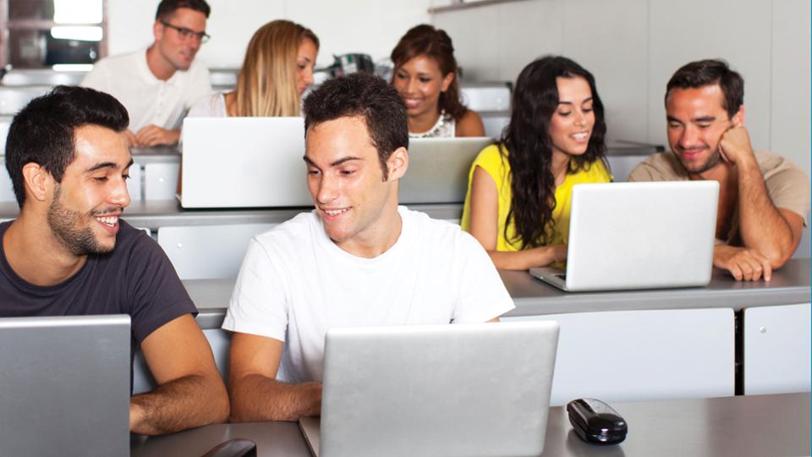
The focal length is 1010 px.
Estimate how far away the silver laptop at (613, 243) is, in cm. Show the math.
Endpoints: (530, 271), (712, 264)
Physical size ~ 36.7 cm
Size in pixels = sqrt((712 - 530)**2 + (271 - 264)**2) = 182 px
Distance = focal length * physical size / size in pixels = 1010 * 36.7 / 182 = 203.7 cm
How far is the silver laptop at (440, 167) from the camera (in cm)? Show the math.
Endpoints: (410, 143), (491, 142)
Physical size ~ 22.6 cm
Size in pixels = sqrt((491 - 410)**2 + (143 - 142)**2) = 81 px
Distance = focal length * physical size / size in pixels = 1010 * 22.6 / 81 = 281.8 cm
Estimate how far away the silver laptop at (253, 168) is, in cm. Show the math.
Endpoints: (179, 166), (306, 166)
Physical size ~ 32.7 cm
Size in pixels = 306 - 179 = 127 px
Distance = focal length * physical size / size in pixels = 1010 * 32.7 / 127 = 260.1 cm
